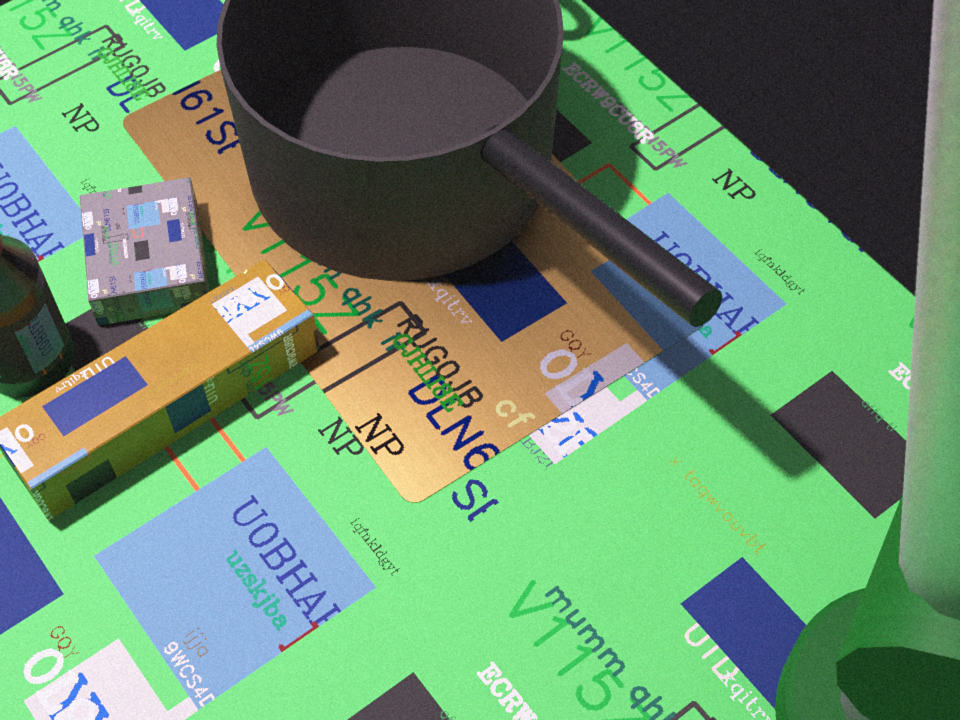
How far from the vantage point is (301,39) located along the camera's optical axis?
0.942m

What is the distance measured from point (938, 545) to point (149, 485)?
451 millimetres

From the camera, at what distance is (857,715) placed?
685 mm

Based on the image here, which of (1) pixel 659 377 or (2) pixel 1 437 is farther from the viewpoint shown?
(1) pixel 659 377

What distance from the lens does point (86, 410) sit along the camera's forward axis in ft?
2.593

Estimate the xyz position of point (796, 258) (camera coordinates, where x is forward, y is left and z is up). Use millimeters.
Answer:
(893, -194, 62)

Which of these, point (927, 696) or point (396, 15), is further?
point (396, 15)

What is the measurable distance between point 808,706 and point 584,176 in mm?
373

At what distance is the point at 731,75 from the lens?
7.158ft

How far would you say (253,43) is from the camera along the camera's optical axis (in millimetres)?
899

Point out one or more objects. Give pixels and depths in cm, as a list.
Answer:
- pot (409, 108): 95.3 cm

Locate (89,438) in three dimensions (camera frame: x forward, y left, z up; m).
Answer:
(0.781, 0.210, -0.042)

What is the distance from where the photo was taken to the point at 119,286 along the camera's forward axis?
848 mm

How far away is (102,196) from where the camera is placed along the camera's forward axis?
88.4 centimetres

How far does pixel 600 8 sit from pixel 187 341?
62.17 inches

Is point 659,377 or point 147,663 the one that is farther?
point 659,377

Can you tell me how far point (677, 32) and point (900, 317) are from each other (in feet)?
4.732

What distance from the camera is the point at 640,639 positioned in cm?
76.1
